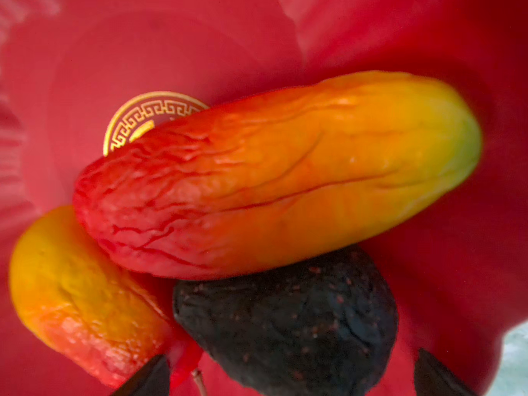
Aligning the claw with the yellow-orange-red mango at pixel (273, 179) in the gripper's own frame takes 0.3 centimeters to the left and 6.7 centimeters up.
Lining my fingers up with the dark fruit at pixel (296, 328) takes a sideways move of 0.3 centimeters to the right.
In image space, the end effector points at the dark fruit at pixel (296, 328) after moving up.
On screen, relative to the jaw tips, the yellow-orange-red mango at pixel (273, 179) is higher.
